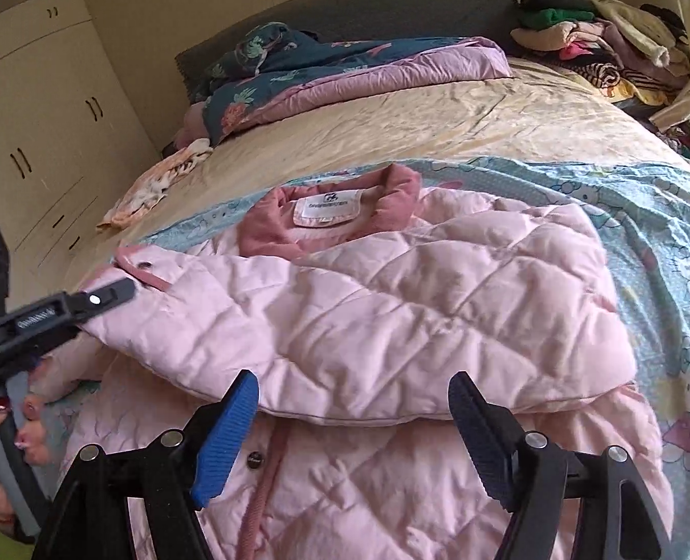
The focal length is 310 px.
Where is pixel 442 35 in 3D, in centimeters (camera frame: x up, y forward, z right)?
(135.0, 125.6, 51.8)

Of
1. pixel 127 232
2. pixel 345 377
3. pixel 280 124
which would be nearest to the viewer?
pixel 345 377

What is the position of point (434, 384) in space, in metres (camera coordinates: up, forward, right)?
(-0.055, 0.153, 0.047)

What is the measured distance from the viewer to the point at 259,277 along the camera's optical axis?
246 millimetres

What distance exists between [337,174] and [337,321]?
0.37 metres

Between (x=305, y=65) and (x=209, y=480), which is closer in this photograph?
(x=209, y=480)

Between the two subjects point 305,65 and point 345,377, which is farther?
point 305,65

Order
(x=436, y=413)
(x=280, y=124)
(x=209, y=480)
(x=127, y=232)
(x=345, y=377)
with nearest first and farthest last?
(x=209, y=480)
(x=436, y=413)
(x=345, y=377)
(x=127, y=232)
(x=280, y=124)

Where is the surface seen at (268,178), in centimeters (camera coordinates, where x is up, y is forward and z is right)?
(21.2, 61.6, -15.9)

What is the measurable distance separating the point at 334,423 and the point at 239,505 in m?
0.09

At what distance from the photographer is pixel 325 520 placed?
141 millimetres

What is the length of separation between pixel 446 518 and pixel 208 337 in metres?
0.18

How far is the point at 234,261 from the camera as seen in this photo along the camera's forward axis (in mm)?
263

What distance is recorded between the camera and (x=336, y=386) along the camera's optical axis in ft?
0.57

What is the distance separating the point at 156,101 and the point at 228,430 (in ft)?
9.41

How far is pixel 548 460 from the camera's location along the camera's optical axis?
0.06 m

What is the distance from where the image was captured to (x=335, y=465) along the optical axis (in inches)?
6.62

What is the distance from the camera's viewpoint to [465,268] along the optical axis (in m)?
0.19

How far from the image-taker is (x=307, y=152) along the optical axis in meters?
0.67

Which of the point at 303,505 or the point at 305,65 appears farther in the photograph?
the point at 305,65

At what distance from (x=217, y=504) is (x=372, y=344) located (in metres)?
0.16

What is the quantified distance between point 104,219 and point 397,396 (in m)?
1.27

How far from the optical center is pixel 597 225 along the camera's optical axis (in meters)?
0.27
